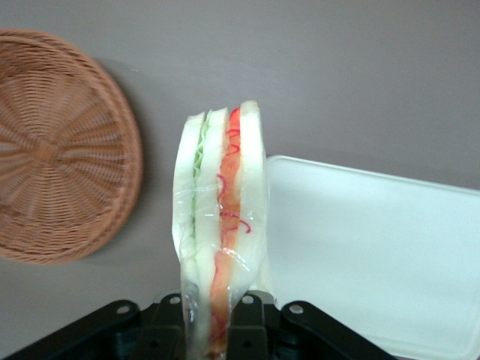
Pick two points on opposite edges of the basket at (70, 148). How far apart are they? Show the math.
Real size ~ 26.7 cm
Edge pixels: (71, 45), (71, 260)
Apparent size = 260 - 45 = 215 px
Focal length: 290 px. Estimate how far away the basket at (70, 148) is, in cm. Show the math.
Distance = focal length * real size / apparent size = 290 * 26.7 / 215 = 36.0 cm
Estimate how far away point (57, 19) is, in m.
0.384
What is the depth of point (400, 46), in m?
0.373
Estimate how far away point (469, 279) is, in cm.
42.0
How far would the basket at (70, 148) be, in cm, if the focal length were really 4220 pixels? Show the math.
Distance = focal length * real size / apparent size = 4220 * 26.7 / 215 = 524.1 cm
